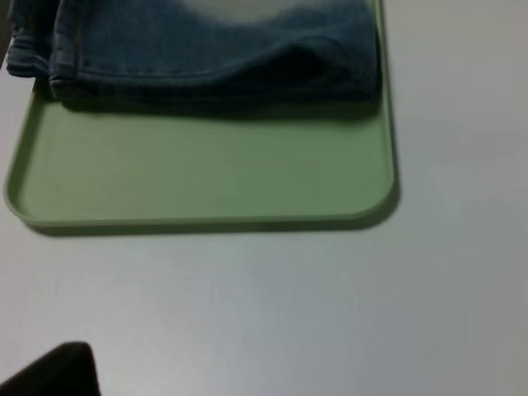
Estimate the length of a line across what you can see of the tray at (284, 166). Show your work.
Physical size ≈ 26.0 cm
Edge pixels: (21, 135), (389, 104)
Apparent size = √((389 - 21)² + (135 - 104)²) = 369 px
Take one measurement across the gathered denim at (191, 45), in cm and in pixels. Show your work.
Physical size ≈ 25.9 cm
Edge pixels: (11, 45), (376, 45)
Apparent size = 376 - 11 = 365 px
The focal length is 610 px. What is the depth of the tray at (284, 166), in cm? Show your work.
Distance = focal length · physical size / apparent size = 610 · 26.0 / 369 = 43.0 cm
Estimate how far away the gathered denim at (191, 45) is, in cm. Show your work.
Distance = focal length · physical size / apparent size = 610 · 25.9 / 365 = 43.3 cm
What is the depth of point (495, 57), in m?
0.453
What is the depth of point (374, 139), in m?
0.423
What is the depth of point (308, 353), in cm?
34.5
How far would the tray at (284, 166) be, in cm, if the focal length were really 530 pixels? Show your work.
Distance = focal length · physical size / apparent size = 530 · 26.0 / 369 = 37.3 cm
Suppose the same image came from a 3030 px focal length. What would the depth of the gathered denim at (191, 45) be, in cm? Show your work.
Distance = focal length · physical size / apparent size = 3030 · 25.9 / 365 = 215.0 cm
